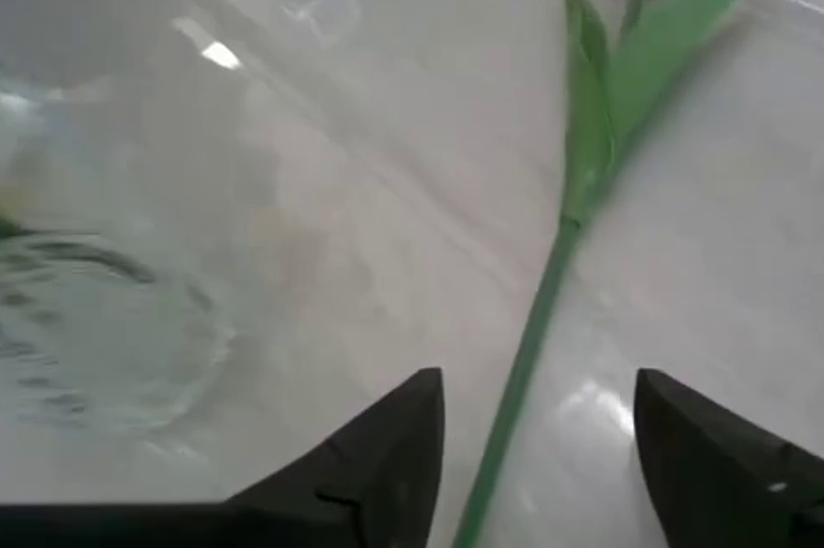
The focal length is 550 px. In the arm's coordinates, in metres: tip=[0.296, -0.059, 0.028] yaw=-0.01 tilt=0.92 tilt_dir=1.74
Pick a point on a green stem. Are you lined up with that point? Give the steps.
Green stem: pixel (511, 403)
Where the gripper would land if lowered vertically: (563, 443)
Error right in the picture ≈ -0.013 m
Error up in the picture ≈ 0.011 m
Picture right, in the arm's axes = (cos(yaw), sin(yaw)) = (cos(-0.01), sin(-0.01)) = (1.000, -0.010)
Picture up, in the arm's axes = (-sin(yaw), cos(yaw)) = (0.010, 1.000)
Move = error right × picture right + error up × picture up = -0.013 × (1.000, -0.010) + 0.011 × (0.010, 1.000) = (-0.013, 0.011) m
New position = tip + move = (0.296, -0.059) + (-0.013, 0.011) = (0.283, -0.048) m
Length of the move = √((-0.013)² + 0.011²) = 0.017 m
Lined up (within 0.02 m)? 0.017 < 0.02, so yes
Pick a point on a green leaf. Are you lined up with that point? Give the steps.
Green leaf: pixel (679, 17)
Where the gripper would land if lowered vertically: (563, 443)
Error right in the picture ≈ 0.051 m
Error up in the picture ≈ 0.143 m
Picture right, in the arm's axes = (cos(yaw), sin(yaw)) = (cos(-0.01), sin(-0.01)) = (1.000, -0.010)
Picture up, in the arm's axes = (-sin(yaw), cos(yaw)) = (0.010, 1.000)
Move = error right × picture right + error up × picture up = 0.051 × (1.000, -0.010) + 0.143 × (0.010, 1.000) = (0.052, 0.142) m
New position = tip + move = (0.296, -0.059) + (0.052, 0.142) = (0.348, 0.083) m
Length of the move = √(0.052² + 0.142²) = 0.151 m
Lined up (within 0.02 m)? 0.151 ≥ 0.02, so no
